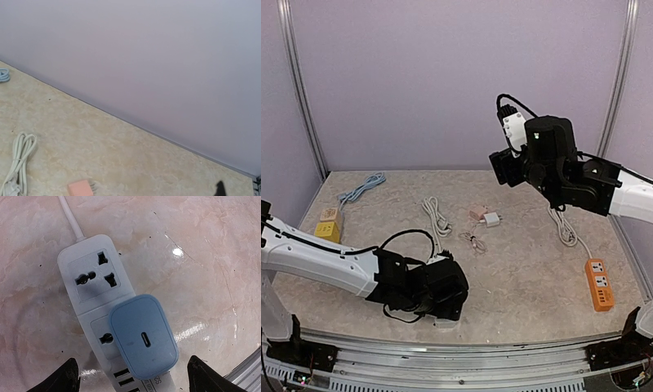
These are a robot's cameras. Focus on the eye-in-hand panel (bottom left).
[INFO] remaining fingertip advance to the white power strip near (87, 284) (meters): 0.037
